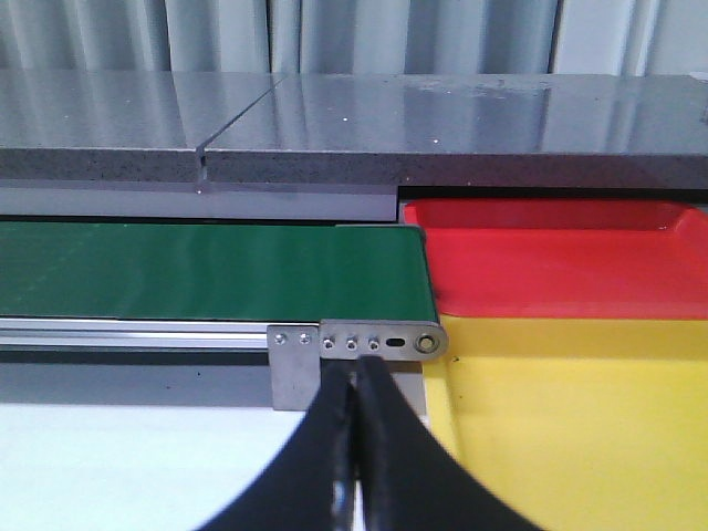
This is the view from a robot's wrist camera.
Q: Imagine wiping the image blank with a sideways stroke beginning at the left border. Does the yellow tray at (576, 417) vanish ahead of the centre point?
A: no
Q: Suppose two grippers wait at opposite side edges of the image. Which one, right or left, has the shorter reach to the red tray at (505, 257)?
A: right
